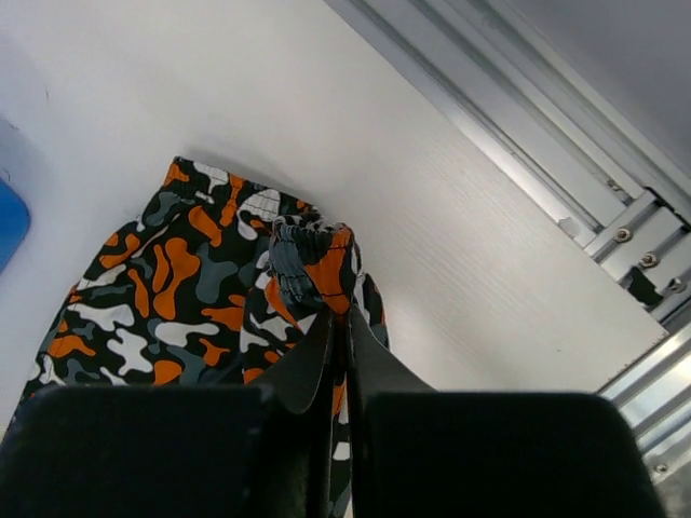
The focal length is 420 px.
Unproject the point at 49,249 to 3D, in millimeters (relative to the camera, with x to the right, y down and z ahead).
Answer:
(-275, -8, 386)

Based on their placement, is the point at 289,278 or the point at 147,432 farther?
the point at 289,278

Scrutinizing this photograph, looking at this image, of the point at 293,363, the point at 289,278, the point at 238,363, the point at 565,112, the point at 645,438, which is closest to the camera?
the point at 645,438

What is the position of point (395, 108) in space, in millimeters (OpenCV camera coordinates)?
(37, -114, 322)

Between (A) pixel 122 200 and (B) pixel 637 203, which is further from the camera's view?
(A) pixel 122 200

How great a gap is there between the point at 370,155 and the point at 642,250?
0.22 m

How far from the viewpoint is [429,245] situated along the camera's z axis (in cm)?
33.7

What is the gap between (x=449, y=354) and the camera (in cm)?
35.3

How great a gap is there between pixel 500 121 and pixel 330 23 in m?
0.15

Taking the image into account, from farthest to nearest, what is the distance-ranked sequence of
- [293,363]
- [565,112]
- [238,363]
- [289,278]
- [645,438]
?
[238,363] > [565,112] > [289,278] > [293,363] > [645,438]

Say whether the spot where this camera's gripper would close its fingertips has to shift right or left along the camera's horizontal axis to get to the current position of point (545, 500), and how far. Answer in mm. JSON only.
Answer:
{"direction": "right", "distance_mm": 16}

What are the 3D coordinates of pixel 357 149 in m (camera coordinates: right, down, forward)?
(0.008, -0.085, 0.331)

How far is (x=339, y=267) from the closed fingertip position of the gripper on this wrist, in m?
0.02

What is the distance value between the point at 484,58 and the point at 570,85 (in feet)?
0.22

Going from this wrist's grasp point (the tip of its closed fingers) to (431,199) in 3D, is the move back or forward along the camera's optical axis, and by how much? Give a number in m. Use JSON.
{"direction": "forward", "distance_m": 0.181}

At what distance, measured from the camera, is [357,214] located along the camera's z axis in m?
0.34

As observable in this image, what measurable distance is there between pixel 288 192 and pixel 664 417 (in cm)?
35.4

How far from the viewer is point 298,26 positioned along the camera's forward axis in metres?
0.32

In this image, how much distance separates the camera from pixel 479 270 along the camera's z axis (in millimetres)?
335

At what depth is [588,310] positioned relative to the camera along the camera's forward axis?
1.080 ft

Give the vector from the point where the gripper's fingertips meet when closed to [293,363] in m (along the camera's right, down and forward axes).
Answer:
(-0.009, 0.004, -0.060)

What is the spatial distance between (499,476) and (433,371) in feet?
1.13

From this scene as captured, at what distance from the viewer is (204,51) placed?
333 millimetres

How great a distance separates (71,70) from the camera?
35.3cm

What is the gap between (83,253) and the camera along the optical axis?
38.2 centimetres

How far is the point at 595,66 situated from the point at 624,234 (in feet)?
0.42

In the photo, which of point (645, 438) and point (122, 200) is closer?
point (645, 438)
